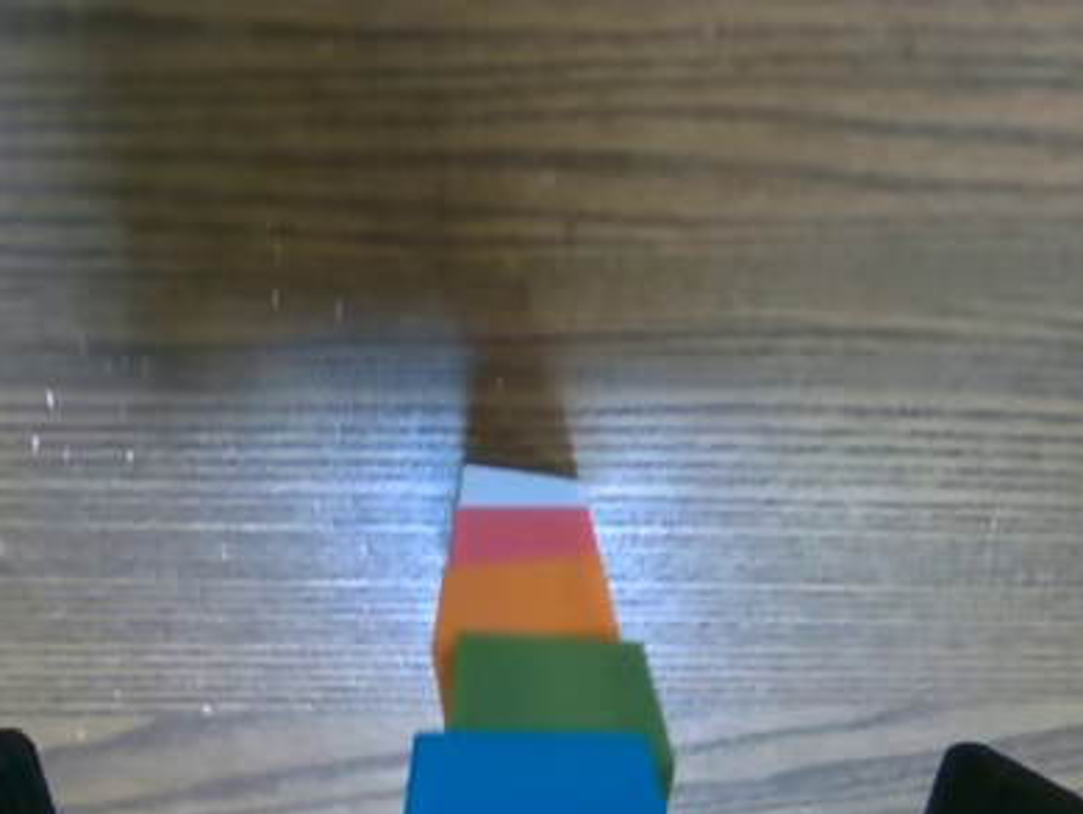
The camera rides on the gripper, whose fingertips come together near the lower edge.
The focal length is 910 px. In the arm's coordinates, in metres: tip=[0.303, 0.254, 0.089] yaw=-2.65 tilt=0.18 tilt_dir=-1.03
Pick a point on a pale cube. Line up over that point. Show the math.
Pale cube: pixel (520, 487)
Going straight down, the gripper lands at: (487, 788)
Gap right in the image ≈ 0.005 m
Gap up in the image ≈ 0.005 m
Image right, in the arm's axes = (cos(yaw), sin(yaw)) = (cos(-2.65), sin(-2.65)) = (-0.882, -0.472)
Image up, in the arm's axes = (-sin(yaw), cos(yaw)) = (0.472, -0.882)
Move = gap right * image right + gap up * image up = 0.005 * (-0.882, -0.472) + 0.005 * (0.472, -0.882) = (-0.002, -0.007) m
Goal = tip + move = (0.303, 0.254) + (-0.002, -0.007) = (0.301, 0.247) m
Distance to move = sqrt((-0.002)^2 + (-0.007)^2) = 0.007 m
Lined up to begin with (within 0.02 m)? 0.007 < 0.02, so yes
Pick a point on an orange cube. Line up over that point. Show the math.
Orange cube: pixel (526, 601)
Going straight down, the gripper lands at: (487, 788)
Gap right in the image ≈ 0.005 m
Gap up in the image ≈ 0.005 m
Image right, in the arm's axes = (cos(yaw), sin(yaw)) = (cos(-2.65), sin(-2.65)) = (-0.882, -0.472)
Image up, in the arm's axes = (-sin(yaw), cos(yaw)) = (0.472, -0.882)
Move = gap right * image right + gap up * image up = 0.005 * (-0.882, -0.472) + 0.005 * (0.472, -0.882) = (-0.002, -0.007) m
Goal = tip + move = (0.303, 0.254) + (-0.002, -0.007) = (0.301, 0.247) m
Distance to move = sqrt((-0.002)^2 + (-0.007)^2) = 0.007 m
Lined up to begin with (within 0.02 m)? 0.007 < 0.02, so yes
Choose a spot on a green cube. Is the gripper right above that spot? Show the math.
Green cube: pixel (559, 690)
Going straight down, the gripper lands at: (487, 788)
Gap right in the image ≈ 0.009 m
Gap up in the image ≈ 0.003 m
Image right, in the arm's axes = (cos(yaw), sin(yaw)) = (cos(-2.65), sin(-2.65)) = (-0.882, -0.472)
Image up, in the arm's axes = (-sin(yaw), cos(yaw)) = (0.472, -0.882)
Move = gap right * image right + gap up * image up = 0.009 * (-0.882, -0.472) + 0.003 * (0.472, -0.882) = (-0.007, -0.007) m
Goal = tip + move = (0.303, 0.254) + (-0.007, -0.007) = (0.296, 0.247) m
Distance to move = sqrt((-0.007)^2 + (-0.007)^2) = 0.010 m
Lined up (within 0.02 m)? 0.010 < 0.02, so yes
